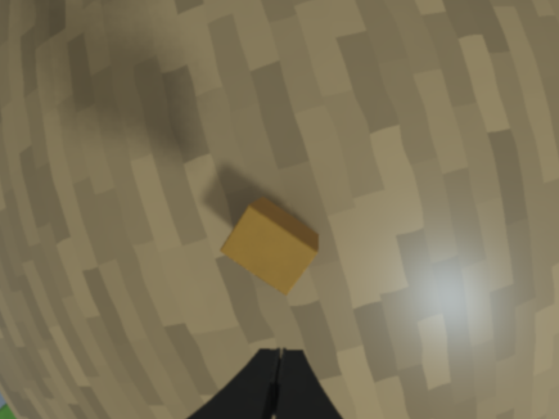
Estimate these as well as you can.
the block seen at 271,244 compared to the spot at pixel 251,339, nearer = The block seen at 271,244
the spot at pixel 325,23 compared to the spot at pixel 355,369, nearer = The spot at pixel 325,23
spatial distance the spot at pixel 266,147 to the block seen at 271,244 = 0.078 m
the spot at pixel 409,350 range from camera = 0.247 m
the spot at pixel 409,350–the spot at pixel 343,108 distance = 0.201 m
the spot at pixel 370,178 distance to camera = 0.232 m
viewer distance to the spot at pixel 343,108 = 0.227 m
camera range to the spot at pixel 266,147 = 0.238 m
